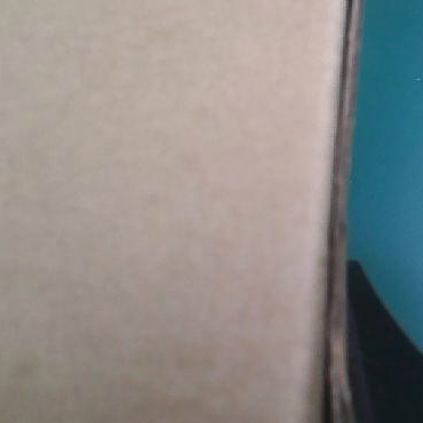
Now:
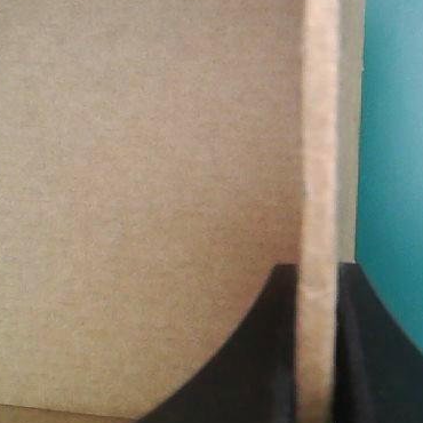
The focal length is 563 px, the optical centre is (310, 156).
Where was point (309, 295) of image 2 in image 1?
moved
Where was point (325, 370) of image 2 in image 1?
moved
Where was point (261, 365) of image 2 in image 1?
on the gripper
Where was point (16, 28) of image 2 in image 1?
out of view
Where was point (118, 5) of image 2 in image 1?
out of view
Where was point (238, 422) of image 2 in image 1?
on the gripper
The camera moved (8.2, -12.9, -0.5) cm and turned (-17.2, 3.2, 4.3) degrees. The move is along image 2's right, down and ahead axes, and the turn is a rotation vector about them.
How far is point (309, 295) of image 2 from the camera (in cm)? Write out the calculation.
In image 1: it moved, so can't triangulate
Estimated depth ~ 8.4 cm
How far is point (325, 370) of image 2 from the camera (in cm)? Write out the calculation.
In image 1: it moved, so can't triangulate
Estimated depth ~ 8.5 cm
